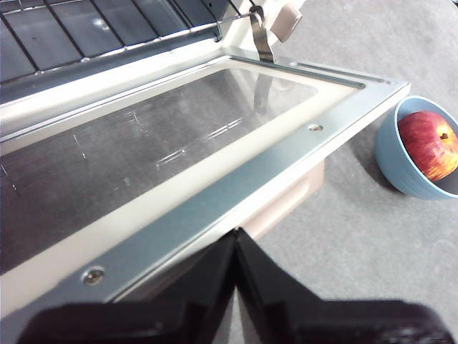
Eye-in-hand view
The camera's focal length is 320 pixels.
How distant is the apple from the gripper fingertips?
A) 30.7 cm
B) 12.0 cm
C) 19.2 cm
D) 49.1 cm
A) 30.7 cm

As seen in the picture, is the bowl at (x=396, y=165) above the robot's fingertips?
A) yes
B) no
A) yes

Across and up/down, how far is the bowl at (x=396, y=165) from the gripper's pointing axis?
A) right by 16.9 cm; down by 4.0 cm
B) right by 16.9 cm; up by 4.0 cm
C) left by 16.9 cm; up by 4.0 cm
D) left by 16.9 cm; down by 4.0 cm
A) right by 16.9 cm; down by 4.0 cm

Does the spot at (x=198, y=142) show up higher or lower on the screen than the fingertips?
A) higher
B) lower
A) higher

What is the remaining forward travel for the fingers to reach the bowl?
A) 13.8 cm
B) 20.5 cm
B) 20.5 cm

